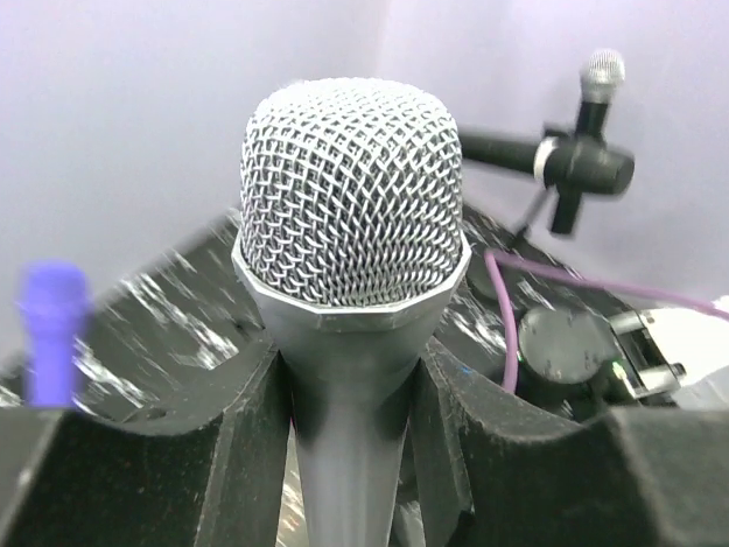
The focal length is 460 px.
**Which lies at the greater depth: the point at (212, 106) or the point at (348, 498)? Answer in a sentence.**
The point at (212, 106), it's more distant.

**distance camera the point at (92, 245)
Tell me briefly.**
About 65.4 centimeters from the camera.

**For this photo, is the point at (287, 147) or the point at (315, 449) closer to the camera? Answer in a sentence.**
It's the point at (287, 147).

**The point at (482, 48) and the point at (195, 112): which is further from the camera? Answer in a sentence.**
The point at (482, 48) is farther.

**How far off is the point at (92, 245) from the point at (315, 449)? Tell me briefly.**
roughly 66.0 centimeters

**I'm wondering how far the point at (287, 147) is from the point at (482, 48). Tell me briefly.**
Straight line: 85.5 centimeters.

